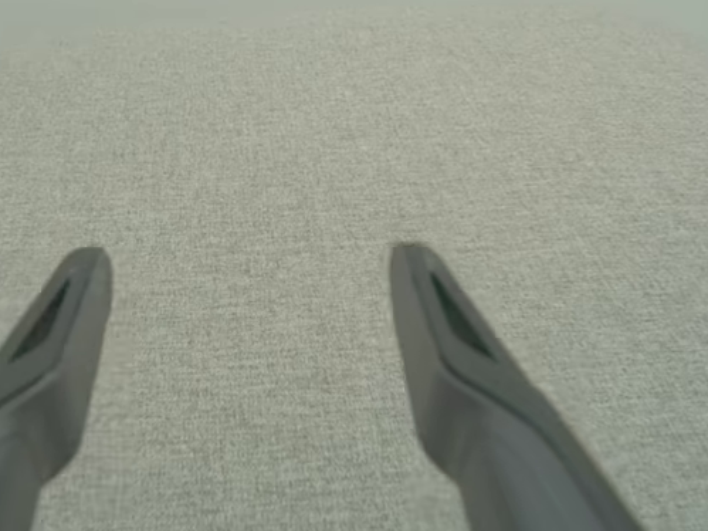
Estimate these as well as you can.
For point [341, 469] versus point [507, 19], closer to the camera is point [341, 469].
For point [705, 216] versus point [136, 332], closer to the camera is point [136, 332].
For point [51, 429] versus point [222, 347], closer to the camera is point [51, 429].
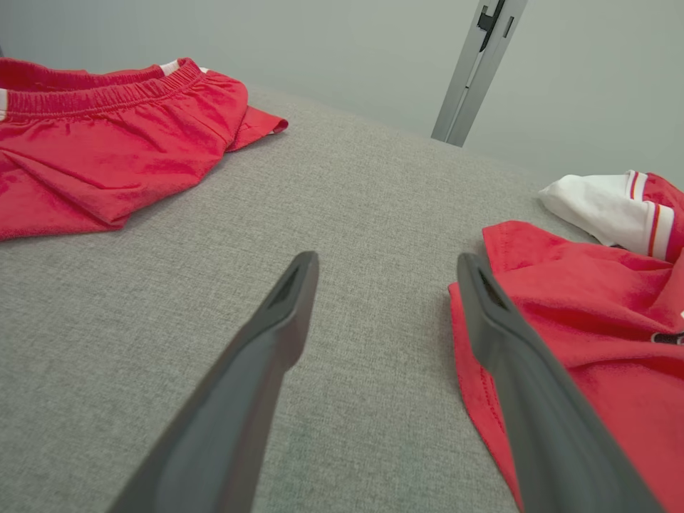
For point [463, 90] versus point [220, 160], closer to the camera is point [220, 160].
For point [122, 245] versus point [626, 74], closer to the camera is point [122, 245].
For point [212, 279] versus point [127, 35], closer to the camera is point [212, 279].
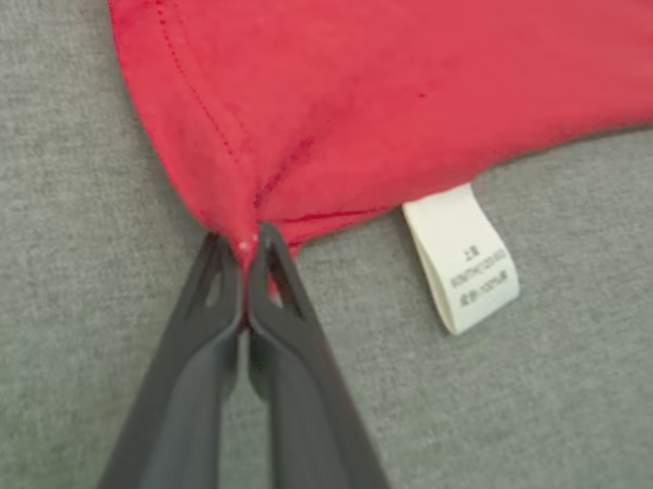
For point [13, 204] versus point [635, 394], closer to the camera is point [13, 204].
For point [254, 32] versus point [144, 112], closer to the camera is point [144, 112].
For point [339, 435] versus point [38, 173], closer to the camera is point [339, 435].
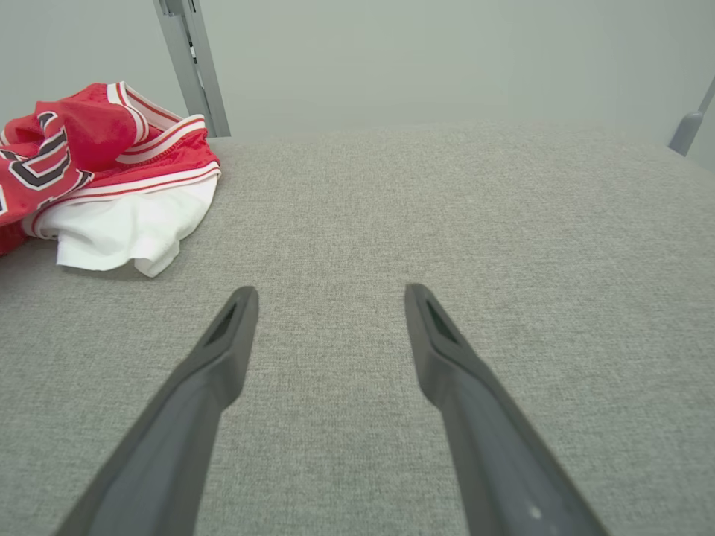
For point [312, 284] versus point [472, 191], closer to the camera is point [312, 284].
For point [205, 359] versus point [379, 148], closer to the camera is point [205, 359].
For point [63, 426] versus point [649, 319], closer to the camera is point [63, 426].
